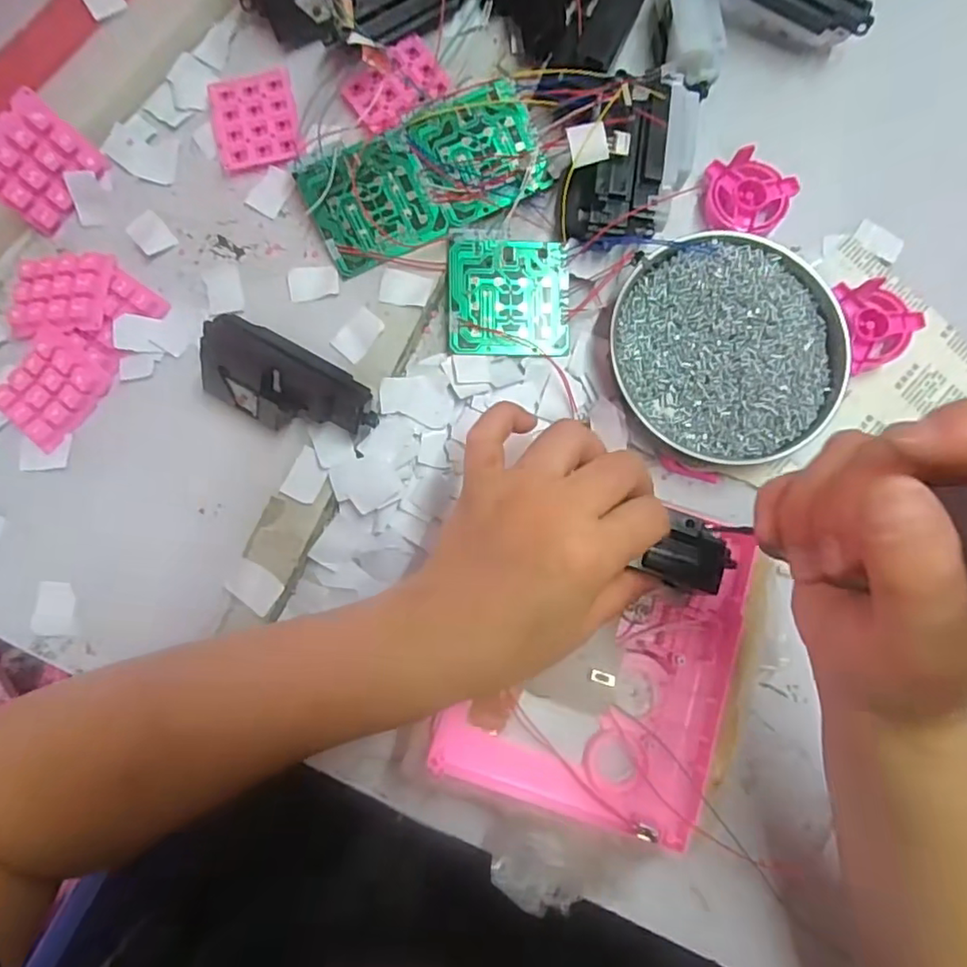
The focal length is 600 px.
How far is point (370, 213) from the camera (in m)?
0.354
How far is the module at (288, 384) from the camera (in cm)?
33.3
